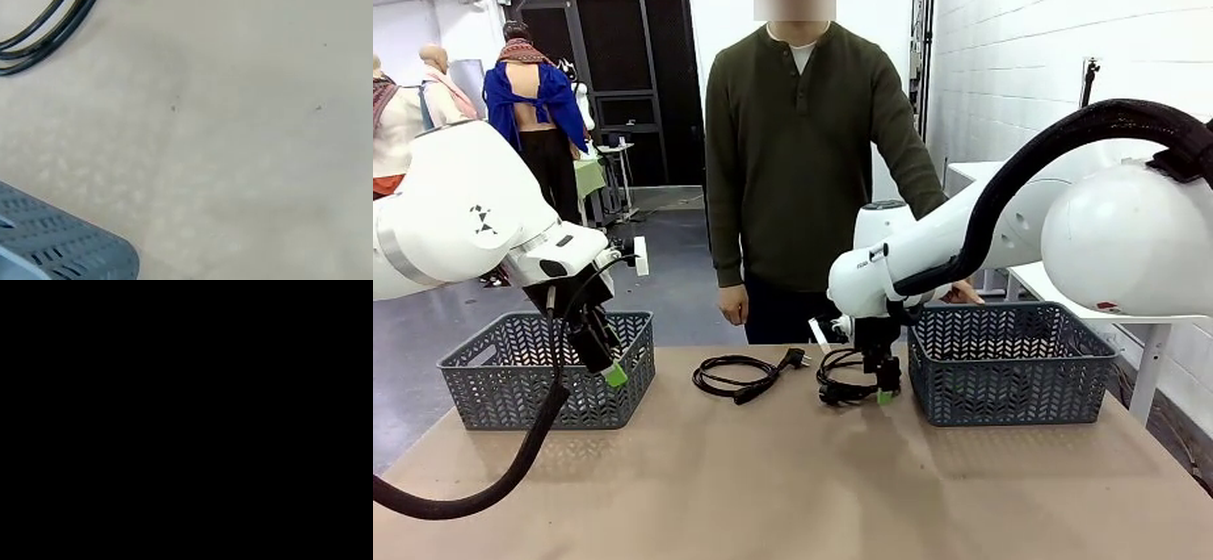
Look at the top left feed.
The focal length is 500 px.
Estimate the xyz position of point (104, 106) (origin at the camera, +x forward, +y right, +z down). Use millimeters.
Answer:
(366, -62, -25)

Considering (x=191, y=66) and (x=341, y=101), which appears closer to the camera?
(x=341, y=101)

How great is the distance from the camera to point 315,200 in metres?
0.32

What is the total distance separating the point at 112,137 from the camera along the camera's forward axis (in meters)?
0.36

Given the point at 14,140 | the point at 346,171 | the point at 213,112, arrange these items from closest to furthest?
the point at 346,171
the point at 213,112
the point at 14,140

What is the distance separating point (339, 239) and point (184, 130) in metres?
0.13

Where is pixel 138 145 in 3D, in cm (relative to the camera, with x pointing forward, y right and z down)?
(35.8, -3.5, 0.4)

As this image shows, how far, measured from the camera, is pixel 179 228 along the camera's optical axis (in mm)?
349

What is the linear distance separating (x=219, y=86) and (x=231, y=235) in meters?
0.10

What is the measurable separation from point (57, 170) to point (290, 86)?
0.19 m

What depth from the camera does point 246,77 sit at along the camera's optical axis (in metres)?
0.34

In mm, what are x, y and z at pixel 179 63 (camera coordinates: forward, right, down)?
(350, -6, -54)

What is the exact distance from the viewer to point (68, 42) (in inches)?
14.80

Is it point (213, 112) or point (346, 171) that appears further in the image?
point (213, 112)

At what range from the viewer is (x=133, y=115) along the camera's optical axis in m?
0.36

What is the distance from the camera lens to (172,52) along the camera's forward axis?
0.35 metres

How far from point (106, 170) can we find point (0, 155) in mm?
99

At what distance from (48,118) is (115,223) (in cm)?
9.7

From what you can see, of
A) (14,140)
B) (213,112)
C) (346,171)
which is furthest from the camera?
(14,140)

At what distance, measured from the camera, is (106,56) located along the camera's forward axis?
0.37 meters

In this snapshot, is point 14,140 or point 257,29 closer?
point 257,29

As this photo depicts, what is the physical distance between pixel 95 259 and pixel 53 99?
0.14m

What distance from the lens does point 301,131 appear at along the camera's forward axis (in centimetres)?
32.6
